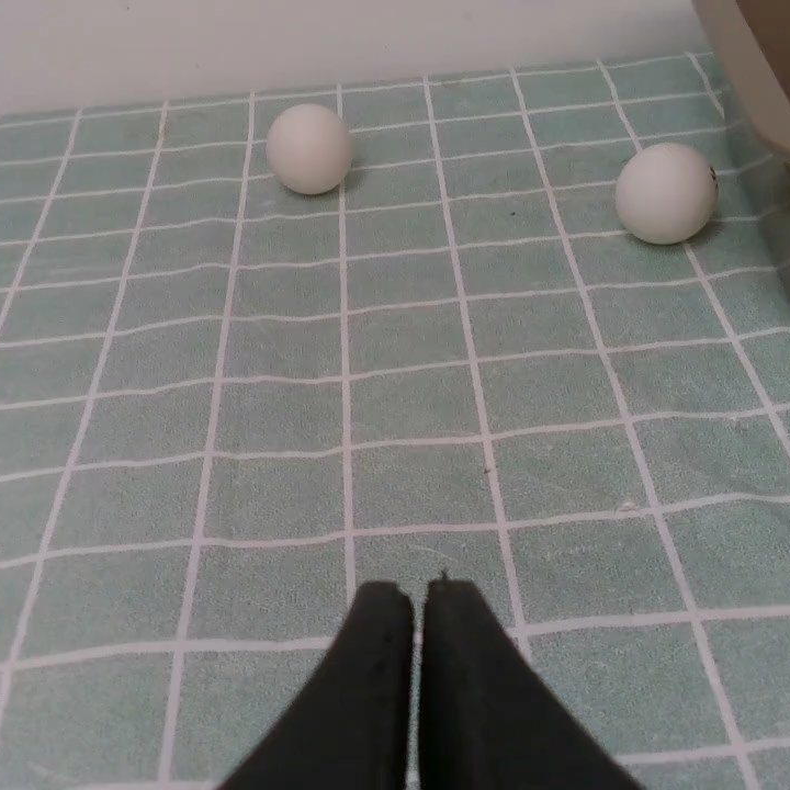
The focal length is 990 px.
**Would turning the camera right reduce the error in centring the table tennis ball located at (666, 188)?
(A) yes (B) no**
A

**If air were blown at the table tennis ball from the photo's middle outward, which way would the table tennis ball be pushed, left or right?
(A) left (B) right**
B

